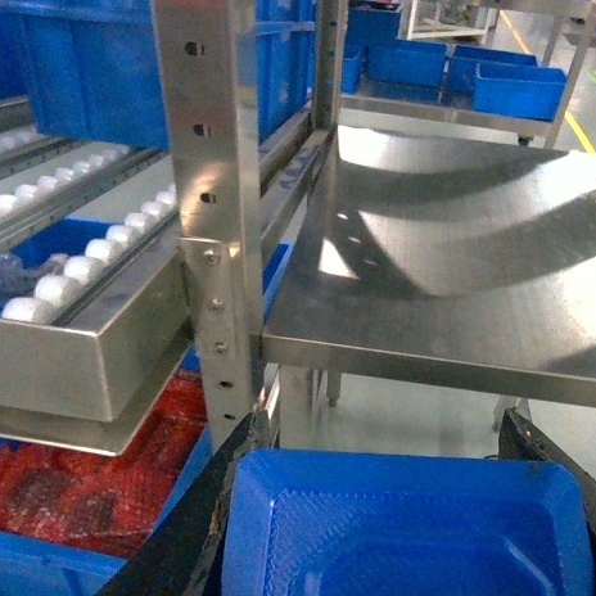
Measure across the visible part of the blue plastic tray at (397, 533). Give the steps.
Real size ≈ 4.4 cm
Edges: (227, 533), (587, 533)
Size in pixels = 587 - 227 = 360 px
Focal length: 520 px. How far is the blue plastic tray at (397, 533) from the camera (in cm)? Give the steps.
Depth = focal length * real size / size in pixels = 520 * 4.4 / 360 = 6.4 cm
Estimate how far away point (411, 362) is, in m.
0.497
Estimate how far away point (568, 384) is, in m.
0.489
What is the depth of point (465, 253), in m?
0.655
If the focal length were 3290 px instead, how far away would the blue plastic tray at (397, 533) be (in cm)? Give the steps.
Depth = focal length * real size / size in pixels = 3290 * 4.4 / 360 = 40.2 cm
